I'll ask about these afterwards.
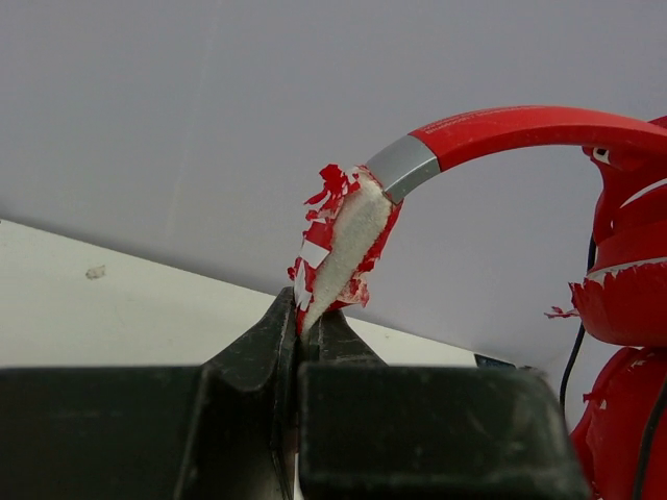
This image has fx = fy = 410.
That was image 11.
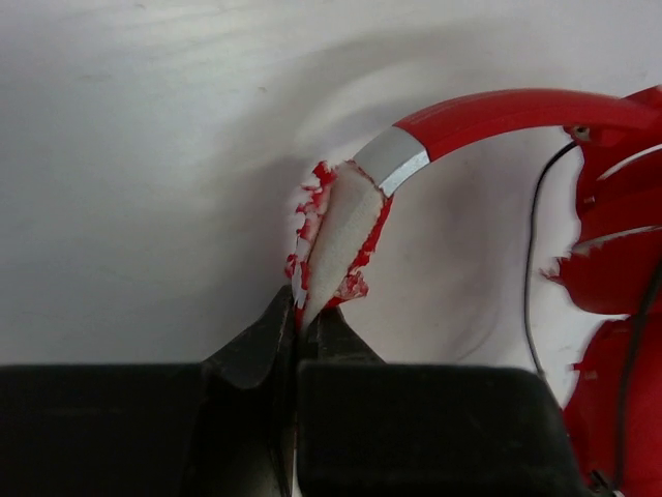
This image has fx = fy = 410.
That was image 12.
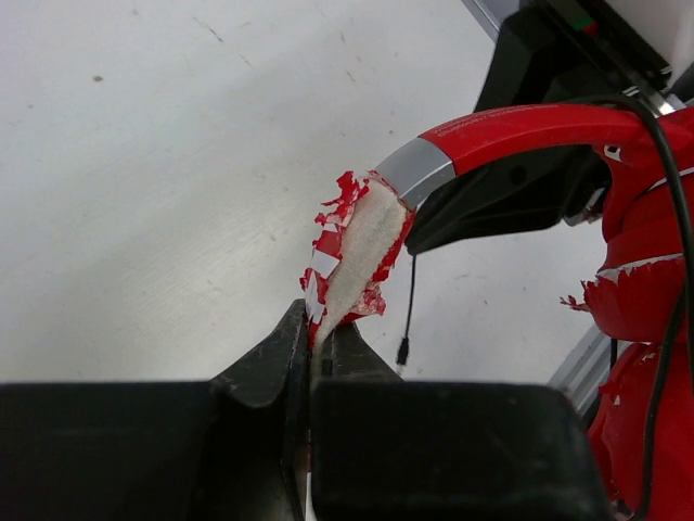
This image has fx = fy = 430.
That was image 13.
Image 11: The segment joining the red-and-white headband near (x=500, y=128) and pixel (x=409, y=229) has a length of 53.2 centimetres.
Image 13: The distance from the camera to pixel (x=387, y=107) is 43.2 centimetres.
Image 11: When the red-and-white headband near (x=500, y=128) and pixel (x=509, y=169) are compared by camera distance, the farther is pixel (x=509, y=169).
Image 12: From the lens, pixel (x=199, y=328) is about 13.5 centimetres away.
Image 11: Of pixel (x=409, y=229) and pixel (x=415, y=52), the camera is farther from pixel (x=409, y=229).
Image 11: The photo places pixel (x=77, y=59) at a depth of 45.1 centimetres.
